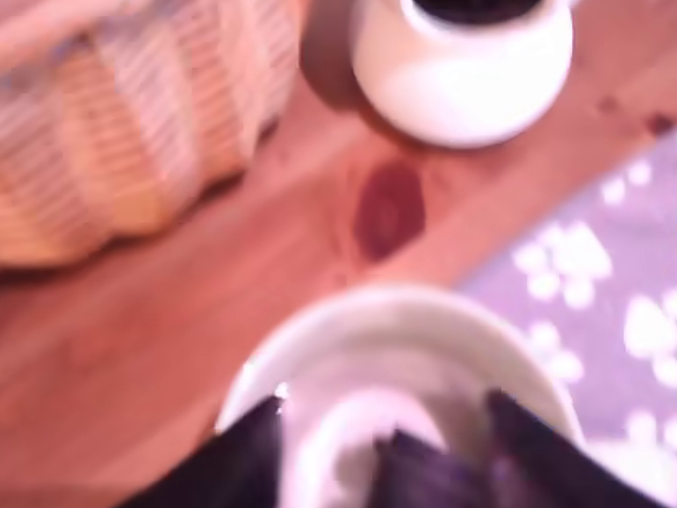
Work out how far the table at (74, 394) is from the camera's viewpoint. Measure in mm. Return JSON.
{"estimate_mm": 248}
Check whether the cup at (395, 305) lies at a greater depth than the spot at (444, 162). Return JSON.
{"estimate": false}
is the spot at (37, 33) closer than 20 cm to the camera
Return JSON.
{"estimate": true}
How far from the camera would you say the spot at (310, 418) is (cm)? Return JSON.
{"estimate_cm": 22}
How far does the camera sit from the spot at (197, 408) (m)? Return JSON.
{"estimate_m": 0.24}
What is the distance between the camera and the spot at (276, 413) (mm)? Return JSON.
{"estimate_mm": 125}
